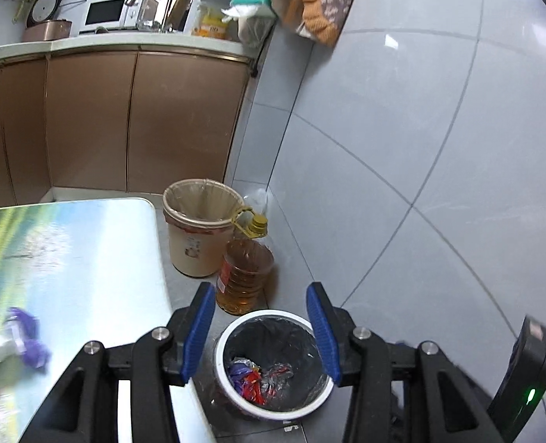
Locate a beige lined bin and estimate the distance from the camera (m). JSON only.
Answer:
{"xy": [196, 227], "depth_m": 0.667}

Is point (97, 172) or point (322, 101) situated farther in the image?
point (97, 172)

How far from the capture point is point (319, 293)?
105mm

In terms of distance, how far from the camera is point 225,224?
686mm

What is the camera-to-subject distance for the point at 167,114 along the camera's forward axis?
82.1 centimetres

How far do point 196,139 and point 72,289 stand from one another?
33.20 inches

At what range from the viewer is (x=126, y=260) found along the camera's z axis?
262 millimetres

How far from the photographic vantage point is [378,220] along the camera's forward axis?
391mm

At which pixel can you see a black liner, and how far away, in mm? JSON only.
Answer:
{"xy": [297, 357], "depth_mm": 519}

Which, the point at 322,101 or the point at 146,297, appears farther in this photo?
the point at 322,101

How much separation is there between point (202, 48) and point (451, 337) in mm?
1042

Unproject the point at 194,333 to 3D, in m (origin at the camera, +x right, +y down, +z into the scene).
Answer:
(-0.028, 0.041, 0.077)

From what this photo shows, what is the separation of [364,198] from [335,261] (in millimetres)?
151

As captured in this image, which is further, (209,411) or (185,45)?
(185,45)

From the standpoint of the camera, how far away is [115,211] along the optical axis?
0.32 m

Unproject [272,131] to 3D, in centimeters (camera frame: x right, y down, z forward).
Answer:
(0.1, -31.9, 80.8)

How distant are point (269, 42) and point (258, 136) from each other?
0.34m

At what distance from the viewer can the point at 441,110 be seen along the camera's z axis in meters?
0.26

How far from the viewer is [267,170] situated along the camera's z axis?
900mm
